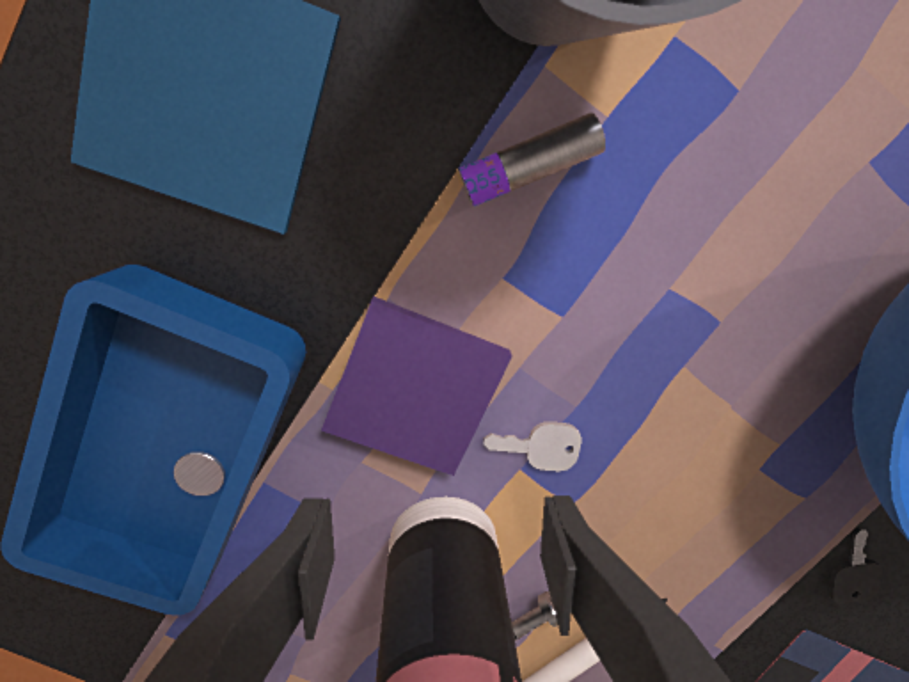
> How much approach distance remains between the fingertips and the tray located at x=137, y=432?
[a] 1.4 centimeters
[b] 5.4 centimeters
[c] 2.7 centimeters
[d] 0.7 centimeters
b
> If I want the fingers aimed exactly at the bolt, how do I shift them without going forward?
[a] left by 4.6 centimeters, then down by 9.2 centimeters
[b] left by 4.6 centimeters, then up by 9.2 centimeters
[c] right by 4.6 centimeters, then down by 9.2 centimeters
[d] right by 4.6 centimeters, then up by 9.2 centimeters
c
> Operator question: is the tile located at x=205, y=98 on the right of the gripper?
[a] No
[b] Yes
a
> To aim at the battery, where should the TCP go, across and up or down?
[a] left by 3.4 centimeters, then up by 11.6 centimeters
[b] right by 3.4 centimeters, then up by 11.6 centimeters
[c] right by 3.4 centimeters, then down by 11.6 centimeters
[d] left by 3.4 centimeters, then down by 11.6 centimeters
b
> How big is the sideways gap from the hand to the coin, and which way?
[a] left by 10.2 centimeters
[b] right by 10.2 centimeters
a
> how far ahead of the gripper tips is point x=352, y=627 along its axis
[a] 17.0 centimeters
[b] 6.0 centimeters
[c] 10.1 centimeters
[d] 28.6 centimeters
b
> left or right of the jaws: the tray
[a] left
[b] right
a
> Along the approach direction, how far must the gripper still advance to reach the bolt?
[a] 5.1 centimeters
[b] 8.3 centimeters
a
